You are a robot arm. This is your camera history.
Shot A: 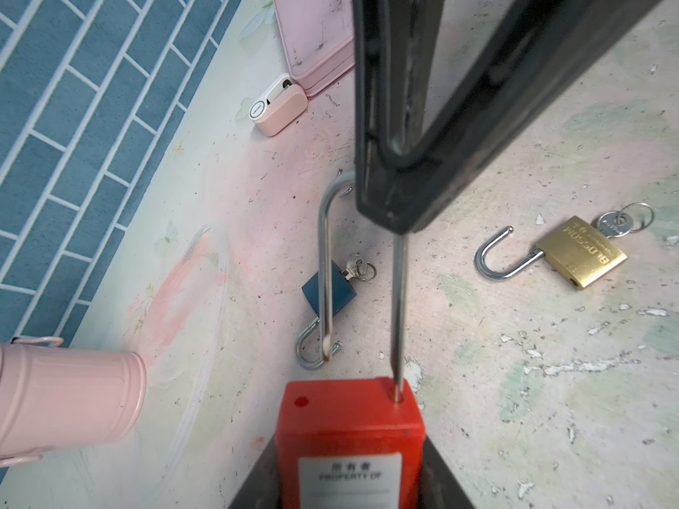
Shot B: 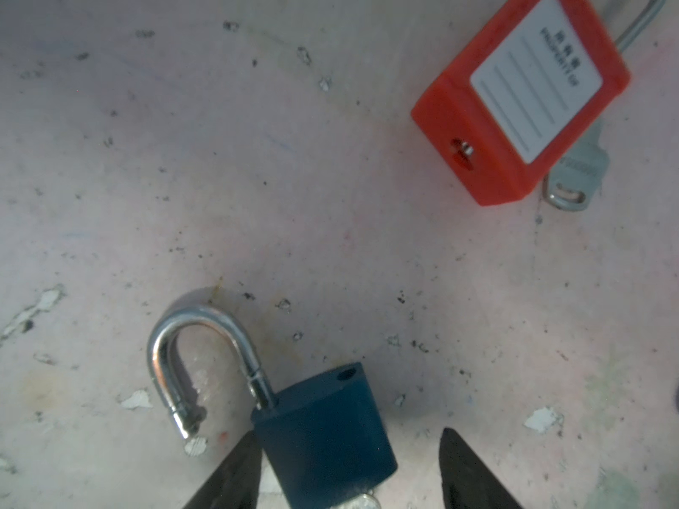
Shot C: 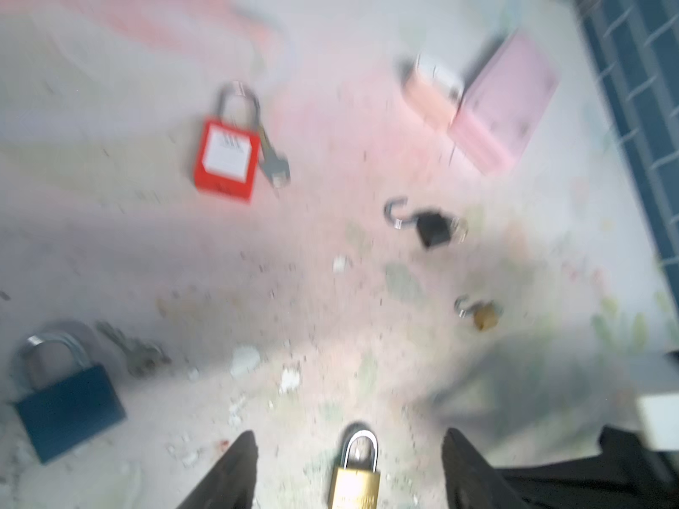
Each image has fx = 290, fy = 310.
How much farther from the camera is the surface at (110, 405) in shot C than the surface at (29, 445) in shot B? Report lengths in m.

0.074 metres.

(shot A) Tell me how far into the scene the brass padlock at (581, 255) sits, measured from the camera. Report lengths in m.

0.161 metres.

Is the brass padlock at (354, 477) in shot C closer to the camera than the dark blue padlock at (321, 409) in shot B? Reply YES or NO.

NO.

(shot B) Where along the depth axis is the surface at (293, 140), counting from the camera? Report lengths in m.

0.091 metres.

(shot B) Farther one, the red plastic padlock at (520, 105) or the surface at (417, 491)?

The surface at (417, 491).

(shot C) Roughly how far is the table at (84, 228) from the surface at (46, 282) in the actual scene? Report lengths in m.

0.036 metres.

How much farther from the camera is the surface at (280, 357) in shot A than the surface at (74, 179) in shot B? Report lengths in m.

0.162 metres.

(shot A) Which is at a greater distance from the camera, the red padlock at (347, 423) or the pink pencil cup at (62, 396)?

The pink pencil cup.

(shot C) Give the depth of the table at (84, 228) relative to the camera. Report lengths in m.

0.189 metres.

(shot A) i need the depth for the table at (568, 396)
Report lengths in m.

0.149 metres.

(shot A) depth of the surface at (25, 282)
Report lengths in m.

0.408 metres.

